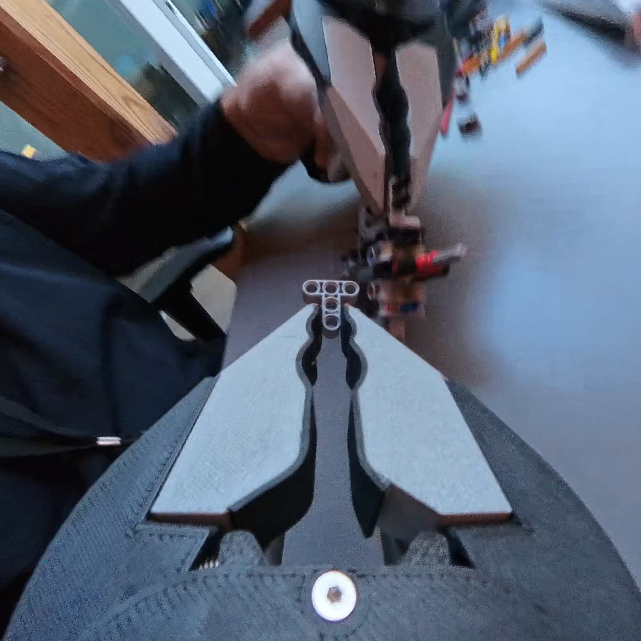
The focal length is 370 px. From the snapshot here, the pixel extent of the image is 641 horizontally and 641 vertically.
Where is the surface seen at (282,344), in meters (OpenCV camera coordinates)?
(-0.011, 0.008, 0.109)

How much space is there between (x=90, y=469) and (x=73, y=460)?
0.044 feet

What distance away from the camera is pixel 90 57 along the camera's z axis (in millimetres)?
921

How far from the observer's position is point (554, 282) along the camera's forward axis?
0.16 metres

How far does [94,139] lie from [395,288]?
1.06 metres

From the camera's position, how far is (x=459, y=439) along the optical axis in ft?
0.25

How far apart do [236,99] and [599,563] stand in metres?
0.34

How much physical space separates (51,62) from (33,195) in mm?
665

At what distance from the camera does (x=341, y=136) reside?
182 mm

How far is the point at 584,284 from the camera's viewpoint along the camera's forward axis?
155 millimetres

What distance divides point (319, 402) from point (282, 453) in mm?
144

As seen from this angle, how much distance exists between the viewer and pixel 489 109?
265 mm

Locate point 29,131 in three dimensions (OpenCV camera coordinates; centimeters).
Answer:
(-235.9, -152.1, 318.2)

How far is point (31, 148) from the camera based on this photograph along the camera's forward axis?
323.7cm

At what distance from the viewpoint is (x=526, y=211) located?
0.20 metres

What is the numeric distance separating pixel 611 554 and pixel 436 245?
0.19 m

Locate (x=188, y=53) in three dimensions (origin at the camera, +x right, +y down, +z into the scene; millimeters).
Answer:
(-1447, -2929, 4316)

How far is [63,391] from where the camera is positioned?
0.29 meters
